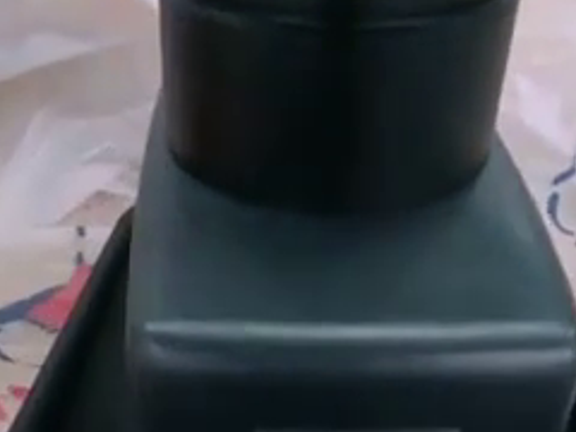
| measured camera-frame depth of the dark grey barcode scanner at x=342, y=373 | 7cm |
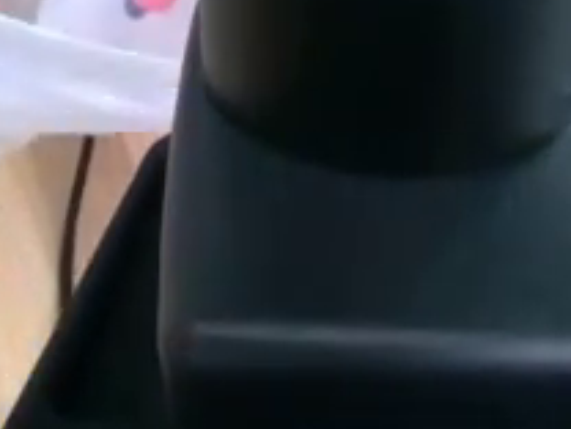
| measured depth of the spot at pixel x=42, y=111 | 24cm |
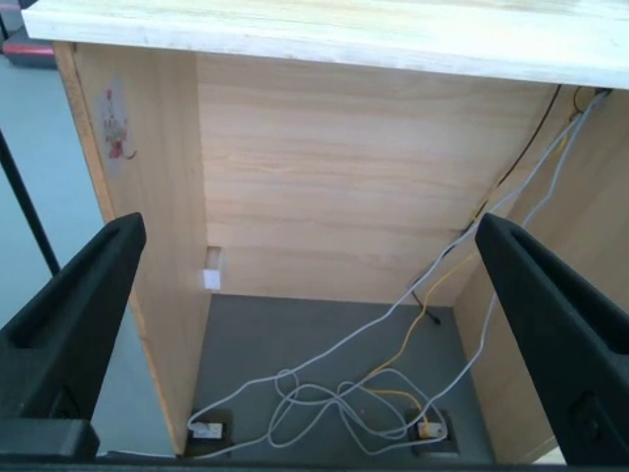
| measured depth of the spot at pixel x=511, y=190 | 110cm |
